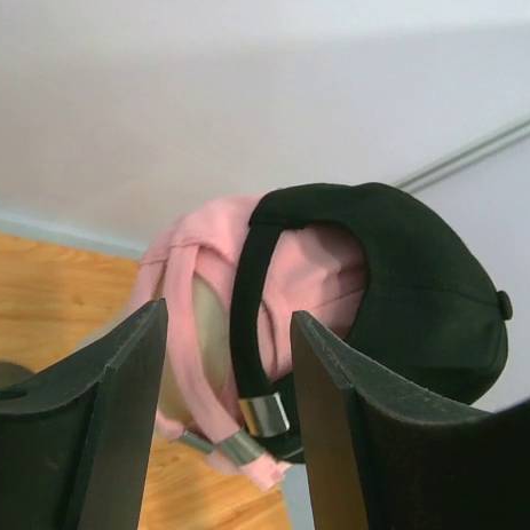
Which way should the wrist shift in the image, left or right, to go from hovering above the pink hat at [317, 266] to hovering above the black hat at [432, 313]?
right
If a pointer moved straight across the picture from left to right, would it pass the pink hat at [317, 266] before the black hat at [432, 313]?
yes
